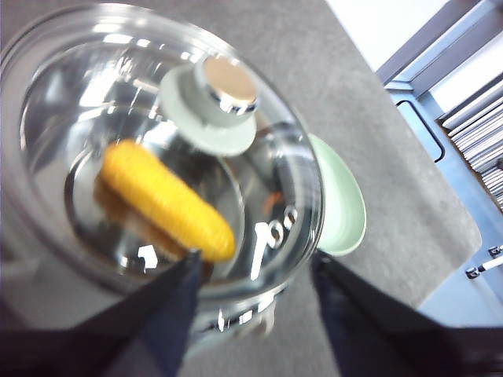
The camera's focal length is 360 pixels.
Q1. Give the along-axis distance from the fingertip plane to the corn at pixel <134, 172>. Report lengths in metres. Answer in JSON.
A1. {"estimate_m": 0.159}

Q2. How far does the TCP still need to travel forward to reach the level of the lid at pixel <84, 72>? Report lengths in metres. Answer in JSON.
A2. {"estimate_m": 0.173}

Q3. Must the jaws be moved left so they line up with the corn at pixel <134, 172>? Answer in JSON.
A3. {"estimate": true}

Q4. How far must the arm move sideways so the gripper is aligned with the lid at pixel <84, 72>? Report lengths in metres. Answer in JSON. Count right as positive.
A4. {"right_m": -0.132}

